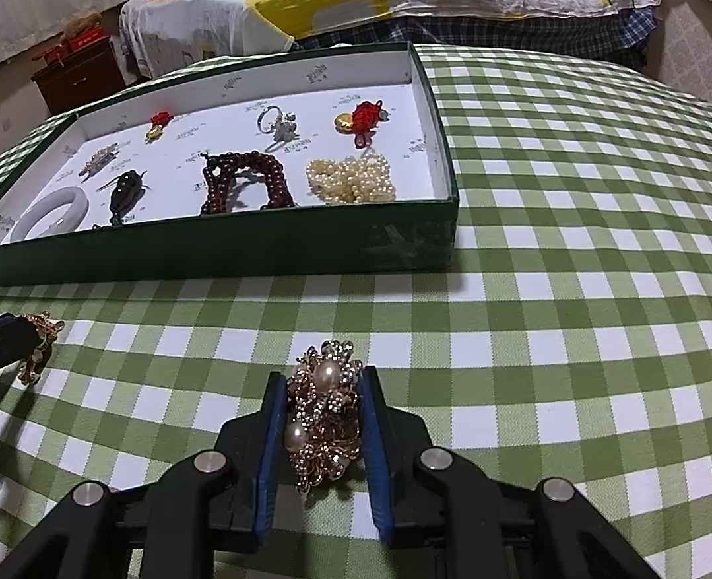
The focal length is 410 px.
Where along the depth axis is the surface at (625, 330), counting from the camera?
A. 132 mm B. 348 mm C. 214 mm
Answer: A.
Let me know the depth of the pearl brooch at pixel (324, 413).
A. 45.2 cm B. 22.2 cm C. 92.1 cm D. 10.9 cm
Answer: D.
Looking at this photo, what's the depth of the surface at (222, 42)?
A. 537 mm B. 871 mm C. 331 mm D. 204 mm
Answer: A.
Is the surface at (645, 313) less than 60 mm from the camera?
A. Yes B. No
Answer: B.
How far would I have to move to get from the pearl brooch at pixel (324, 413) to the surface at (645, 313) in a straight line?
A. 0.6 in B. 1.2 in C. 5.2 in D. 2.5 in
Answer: C.
